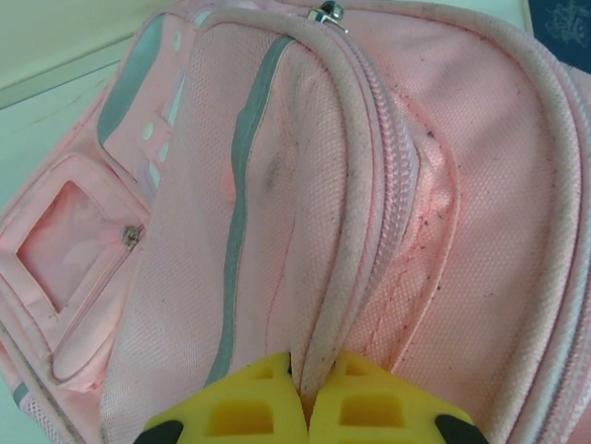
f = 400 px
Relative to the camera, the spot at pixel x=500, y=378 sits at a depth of 8.2 cm.
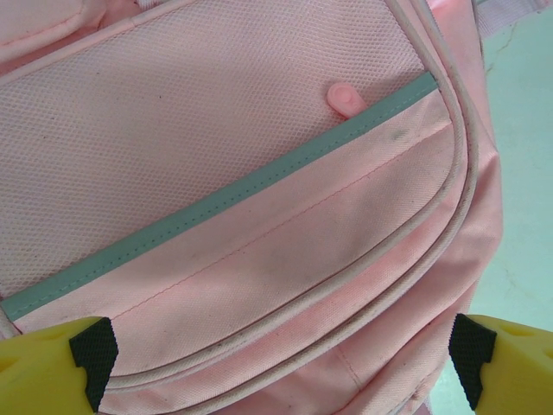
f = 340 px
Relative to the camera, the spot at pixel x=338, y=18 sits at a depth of 17.0 cm.
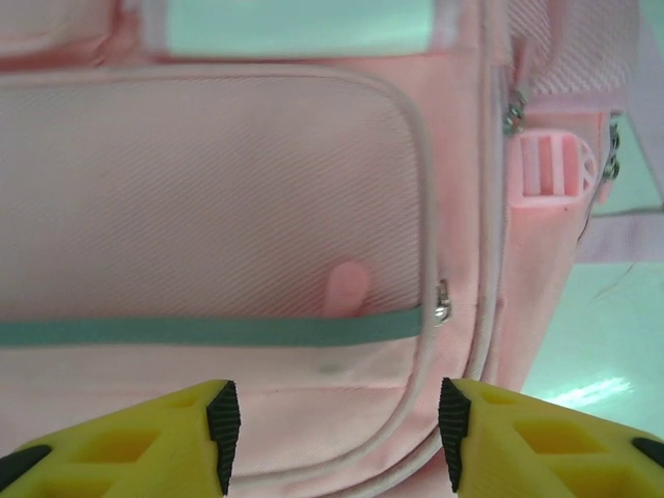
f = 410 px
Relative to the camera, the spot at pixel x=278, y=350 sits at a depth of 13.6 cm.
